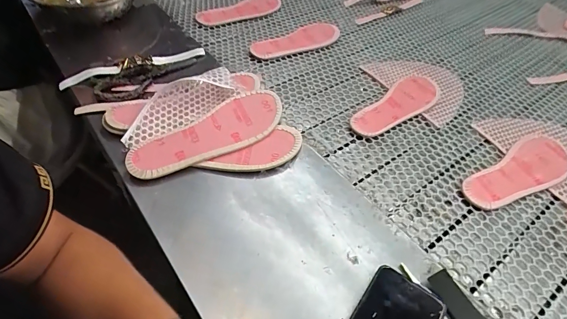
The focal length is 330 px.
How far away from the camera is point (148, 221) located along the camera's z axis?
0.415m

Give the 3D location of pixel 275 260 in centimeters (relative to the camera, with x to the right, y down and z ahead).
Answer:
(-1.0, 11.9, 38.9)

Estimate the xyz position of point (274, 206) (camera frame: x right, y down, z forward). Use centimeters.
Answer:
(-1.2, 6.3, 43.9)

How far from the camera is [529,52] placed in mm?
768

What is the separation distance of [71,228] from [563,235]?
24.08 inches

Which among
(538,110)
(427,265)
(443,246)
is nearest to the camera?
(427,265)

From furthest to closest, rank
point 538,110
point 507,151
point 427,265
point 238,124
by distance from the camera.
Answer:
point 538,110 → point 507,151 → point 238,124 → point 427,265

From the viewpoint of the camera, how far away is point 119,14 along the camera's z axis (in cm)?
69.5

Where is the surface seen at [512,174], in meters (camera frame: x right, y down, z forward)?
(0.354, 0.024, 0.512)

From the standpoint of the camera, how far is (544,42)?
0.794 metres

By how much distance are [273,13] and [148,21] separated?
0.948 feet

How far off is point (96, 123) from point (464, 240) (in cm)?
55.5

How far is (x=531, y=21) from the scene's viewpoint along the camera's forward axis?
0.887 meters

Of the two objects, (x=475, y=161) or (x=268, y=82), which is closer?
(x=475, y=161)

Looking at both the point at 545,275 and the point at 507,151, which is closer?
the point at 545,275

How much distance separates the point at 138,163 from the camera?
44.8 cm

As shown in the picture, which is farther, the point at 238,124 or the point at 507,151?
the point at 507,151

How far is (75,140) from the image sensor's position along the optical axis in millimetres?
806

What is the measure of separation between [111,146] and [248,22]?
0.449 metres

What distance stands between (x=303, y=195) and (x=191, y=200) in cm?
14.9

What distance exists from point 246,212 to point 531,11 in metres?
0.978

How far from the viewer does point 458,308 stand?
35.6 centimetres

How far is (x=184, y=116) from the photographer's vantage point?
51.3 centimetres
